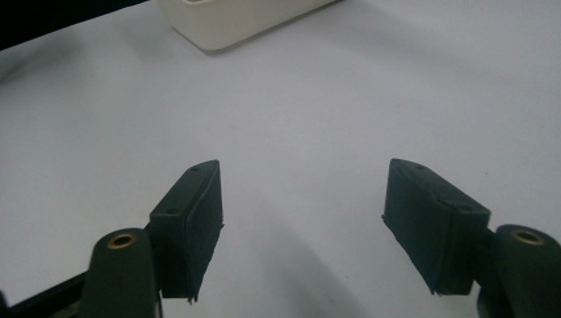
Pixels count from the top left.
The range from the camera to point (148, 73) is 11.2 in.
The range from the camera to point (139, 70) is 11.5 in.
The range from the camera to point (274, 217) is 6.3 in.
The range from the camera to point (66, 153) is 8.7 in.
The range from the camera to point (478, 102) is 7.9 in.
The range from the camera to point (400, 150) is 7.1 in.
